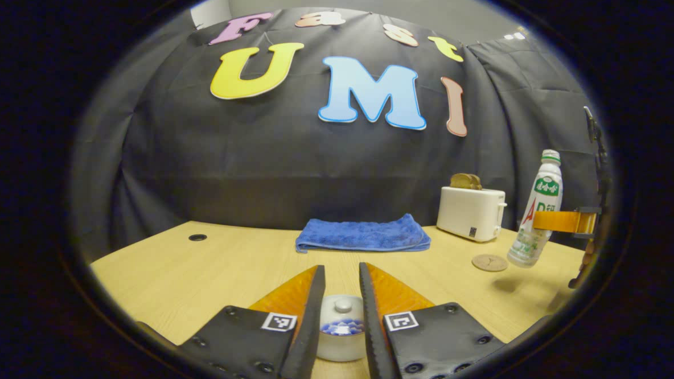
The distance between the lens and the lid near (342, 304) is 8.6 centimetres.
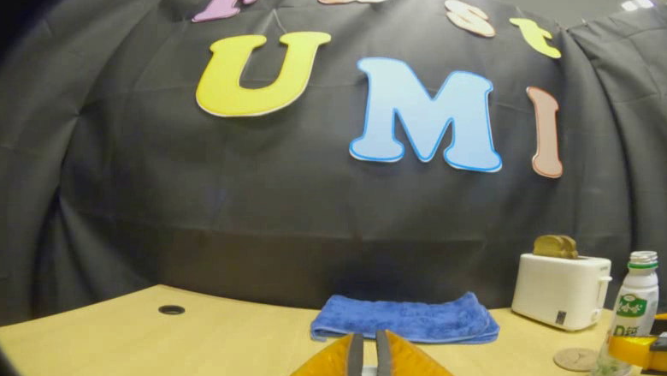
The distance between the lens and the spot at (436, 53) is 64.7 centimetres.
